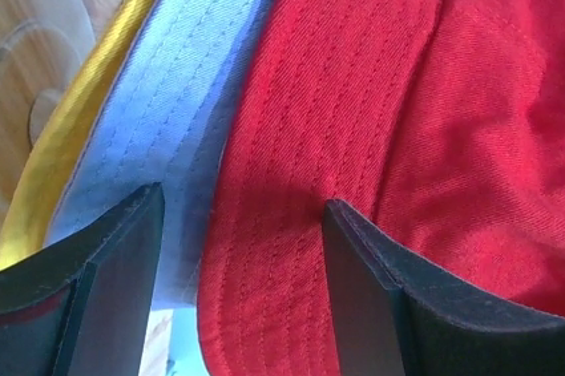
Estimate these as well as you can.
If the yellow cloth at pixel 48,169 were pushed a little toward the right edge of the frame, would it get farther from the centre?
Answer: no
A hand reaching in from which edge of the photo is more likely to knock the yellow cloth at pixel 48,169, right or left?
Answer: left
To push the maroon hat at pixel 465,94 aside, should the gripper travel along the left or right part of the frame?
Answer: right
